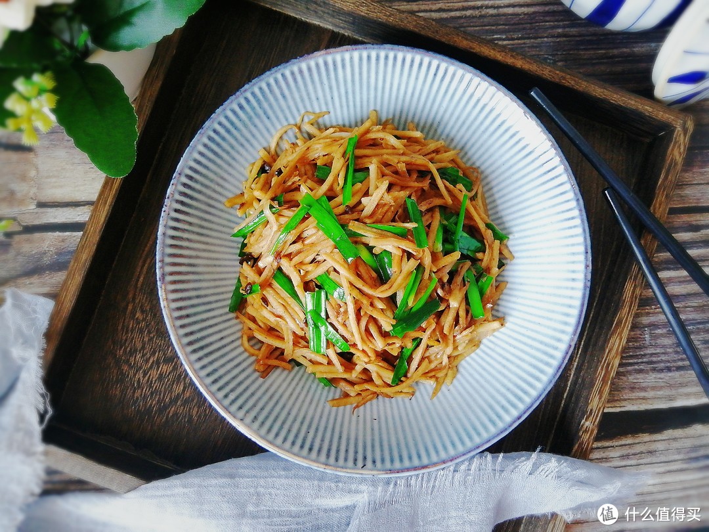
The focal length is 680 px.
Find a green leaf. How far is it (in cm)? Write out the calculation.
Position in the image: (96, 116)
Opposite edges: (71, 64), (126, 173)
Size in the image = sqrt((126 - 71)**2 + (173 - 64)**2) = 122 px
Actual size ~ 5.6 cm
Distance = focal length * actual size / size in the image = 680 * 5.6 / 122 = 31.2 cm
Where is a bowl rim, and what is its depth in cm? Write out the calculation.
Position in the image: (251, 431)
Opposite edges: (155, 253), (587, 278)
Size in the image = sqrt((587 - 155)**2 + (278 - 253)**2) = 433 px
Actual size ~ 21.6 cm
Distance = focal length * actual size / size in the image = 680 * 21.6 / 433 = 33.9 cm
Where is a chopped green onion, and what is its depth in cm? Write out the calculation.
Position in the image: (348, 170)
Opposite edges: (346, 204), (352, 136)
Size in the image = sqrt((352 - 346)**2 + (204 - 136)**2) = 68 px
Actual size ~ 3.4 cm
Distance = focal length * actual size / size in the image = 680 * 3.4 / 68 = 34.0 cm
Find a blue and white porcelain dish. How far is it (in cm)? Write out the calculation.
Position in the image: (511, 201)
Opposite edges: (159, 296), (585, 229)
Size in the image = sqrt((585 - 159)**2 + (296 - 229)**2) = 431 px
Actual size ~ 22.4 cm
Distance = focal length * actual size / size in the image = 680 * 22.4 / 431 = 35.3 cm
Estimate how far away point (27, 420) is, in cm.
35.5
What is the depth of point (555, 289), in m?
0.353
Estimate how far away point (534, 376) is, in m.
0.350
